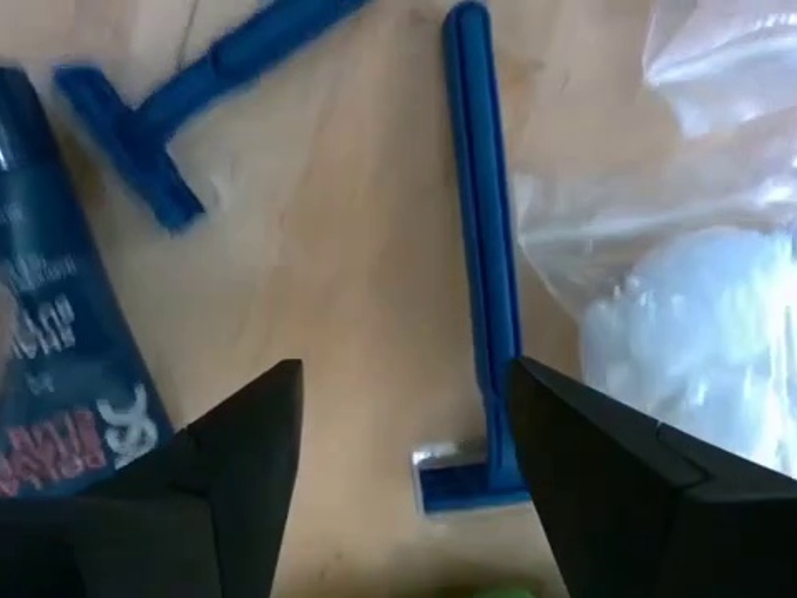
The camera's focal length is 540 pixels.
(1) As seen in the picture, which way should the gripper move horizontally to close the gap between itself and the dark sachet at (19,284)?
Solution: left
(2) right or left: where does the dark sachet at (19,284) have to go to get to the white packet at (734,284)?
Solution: right
